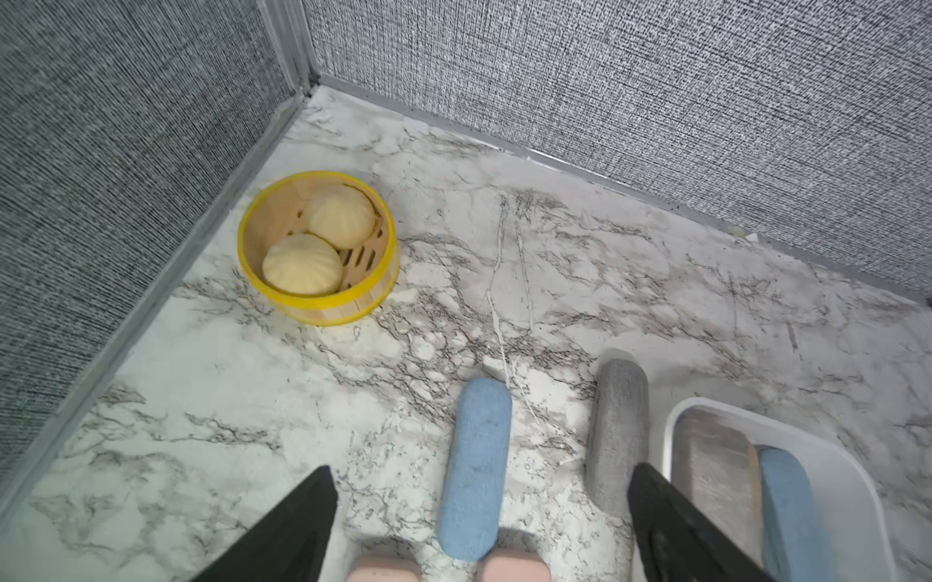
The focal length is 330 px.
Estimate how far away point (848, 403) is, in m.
0.457
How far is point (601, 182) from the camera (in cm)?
53.5
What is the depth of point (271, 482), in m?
0.317
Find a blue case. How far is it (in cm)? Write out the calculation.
Pixel: (474, 486)
Opposite edges: (447, 465), (504, 473)
Size in the image = sqrt((504 - 447)**2 + (473 - 465)**2) = 58 px
Actual size ~ 5.8 cm
Depth = focal length * actual size / size in the image = 330 * 5.8 / 58 = 33.0 cm
